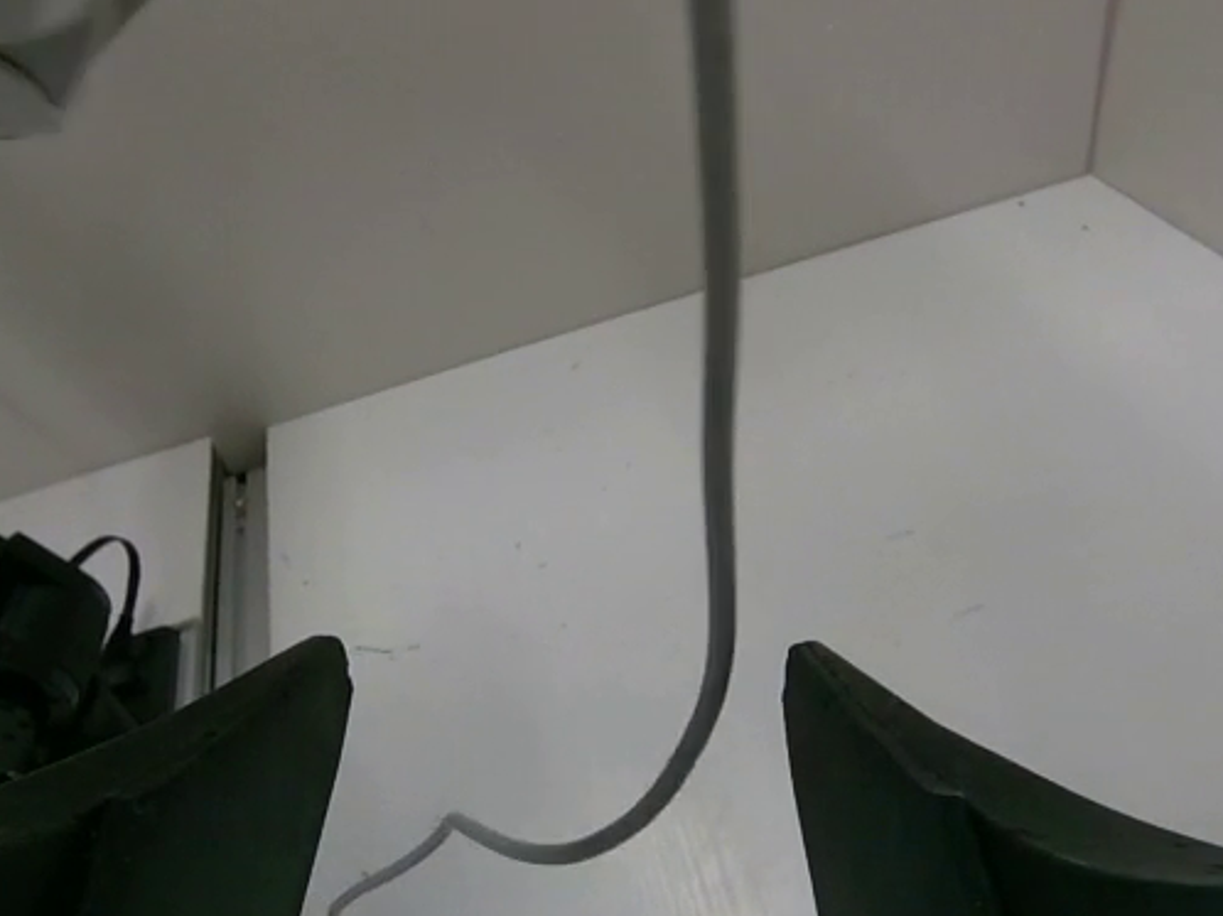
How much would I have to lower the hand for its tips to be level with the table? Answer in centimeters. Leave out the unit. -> 29.9
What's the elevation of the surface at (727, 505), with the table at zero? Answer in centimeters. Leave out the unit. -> 1.5
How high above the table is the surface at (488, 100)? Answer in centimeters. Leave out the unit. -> 18.5
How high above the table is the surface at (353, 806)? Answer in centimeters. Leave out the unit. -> 0.0
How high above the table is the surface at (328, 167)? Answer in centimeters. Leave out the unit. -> 17.4
